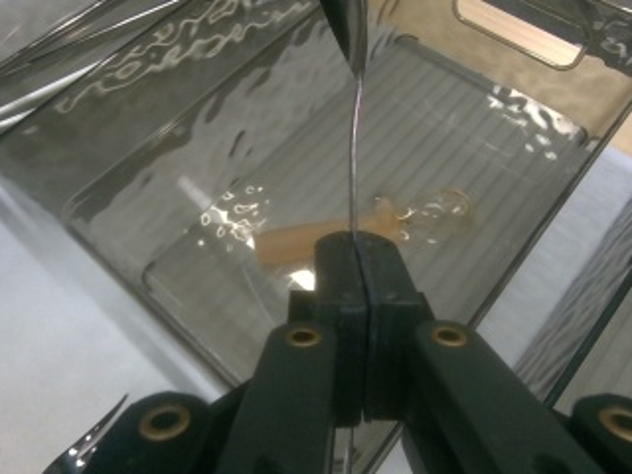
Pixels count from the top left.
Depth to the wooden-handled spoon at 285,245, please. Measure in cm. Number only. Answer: 22.9
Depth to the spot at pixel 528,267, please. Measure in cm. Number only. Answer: 23.9
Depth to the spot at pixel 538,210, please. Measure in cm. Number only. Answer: 25.1
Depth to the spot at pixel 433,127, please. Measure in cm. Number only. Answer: 28.0
